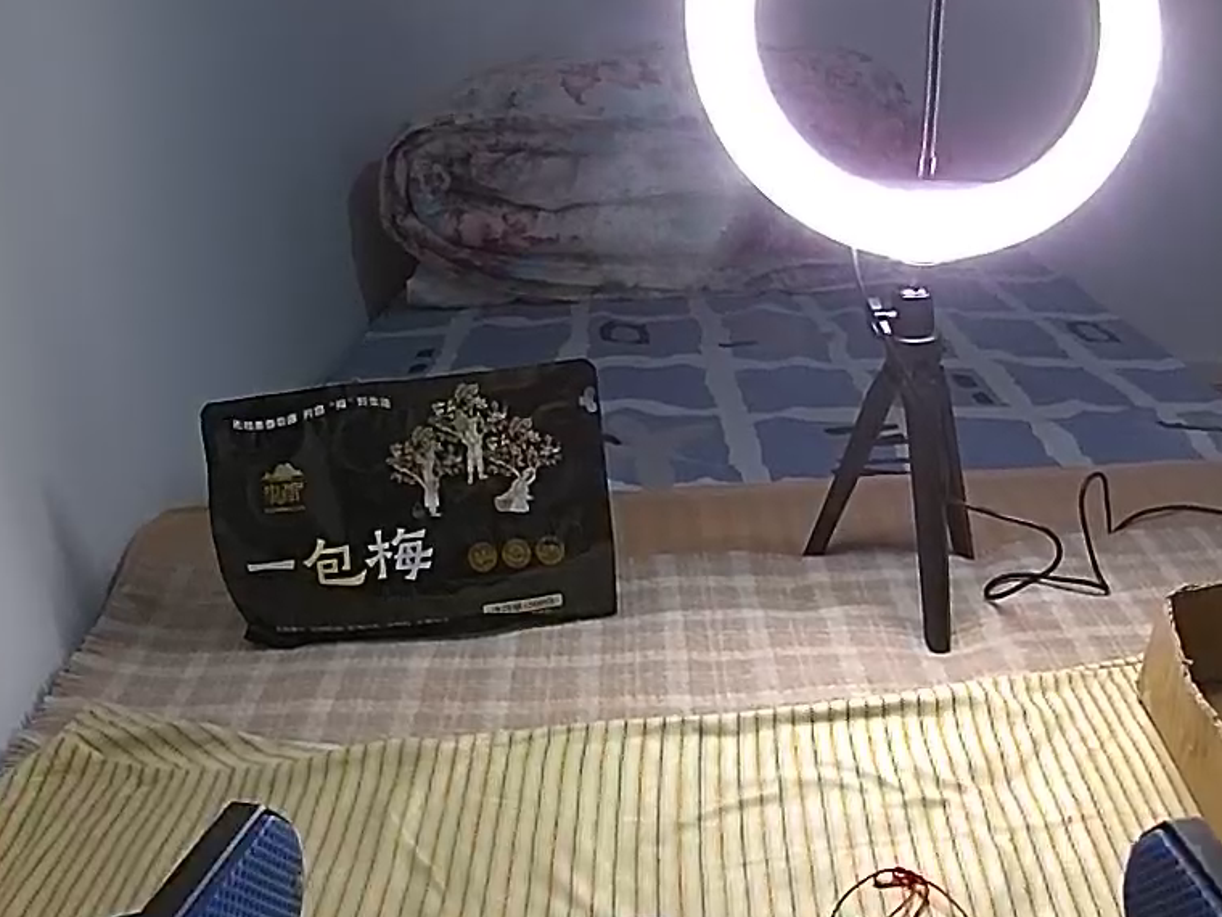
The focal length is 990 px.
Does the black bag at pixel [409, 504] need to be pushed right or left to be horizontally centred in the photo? right
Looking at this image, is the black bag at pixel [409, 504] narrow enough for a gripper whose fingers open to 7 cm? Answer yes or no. no
